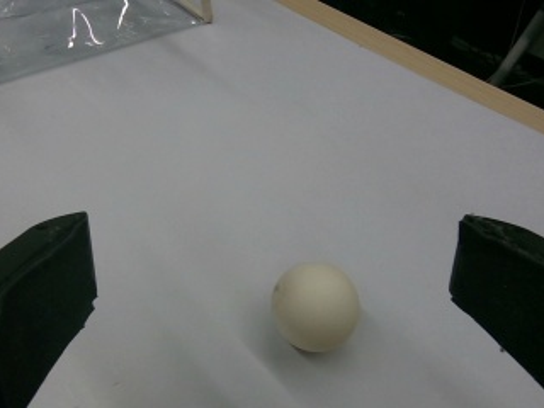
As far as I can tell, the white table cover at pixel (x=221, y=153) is 25.8cm from the camera.
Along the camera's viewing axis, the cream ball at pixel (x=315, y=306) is 15.5cm out.
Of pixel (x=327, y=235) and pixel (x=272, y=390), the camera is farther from pixel (x=327, y=235).
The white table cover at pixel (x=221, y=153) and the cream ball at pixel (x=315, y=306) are 13.9cm apart.
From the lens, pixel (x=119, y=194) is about 22.1cm away.
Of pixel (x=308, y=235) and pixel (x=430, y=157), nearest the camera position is pixel (x=308, y=235).
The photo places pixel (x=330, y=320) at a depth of 15.6cm.
